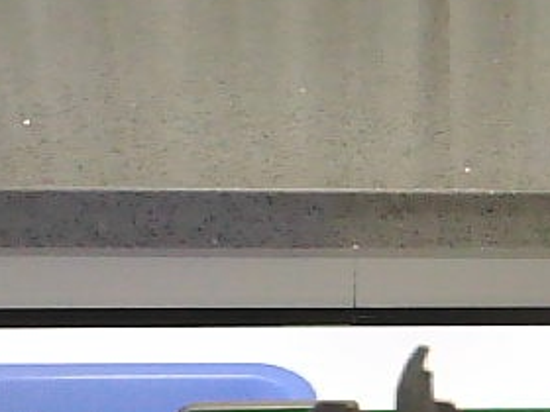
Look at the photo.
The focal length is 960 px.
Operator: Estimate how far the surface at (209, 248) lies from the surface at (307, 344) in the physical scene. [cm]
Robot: 8.4 cm.
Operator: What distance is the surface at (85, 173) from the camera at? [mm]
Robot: 602 mm.
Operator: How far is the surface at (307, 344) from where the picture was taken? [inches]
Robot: 23.4 in.
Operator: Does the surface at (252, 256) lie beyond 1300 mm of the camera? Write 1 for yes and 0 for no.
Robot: 0
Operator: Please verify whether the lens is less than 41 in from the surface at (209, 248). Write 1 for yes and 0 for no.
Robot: 1
